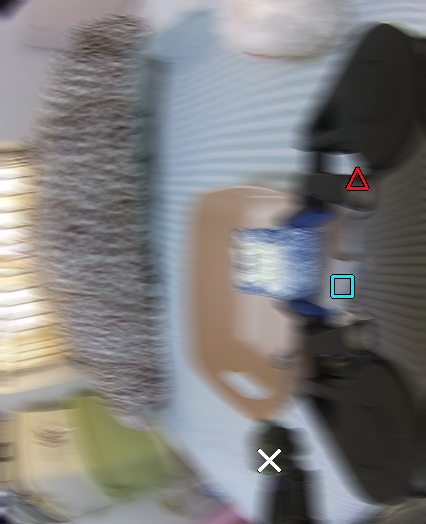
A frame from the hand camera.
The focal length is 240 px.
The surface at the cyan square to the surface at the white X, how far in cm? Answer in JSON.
{"result_cm": 20.2}
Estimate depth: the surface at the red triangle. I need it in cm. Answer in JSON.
{"result_cm": 5.8}
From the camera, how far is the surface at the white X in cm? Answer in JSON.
{"result_cm": 18.0}
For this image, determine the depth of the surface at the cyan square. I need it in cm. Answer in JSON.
{"result_cm": 25.4}
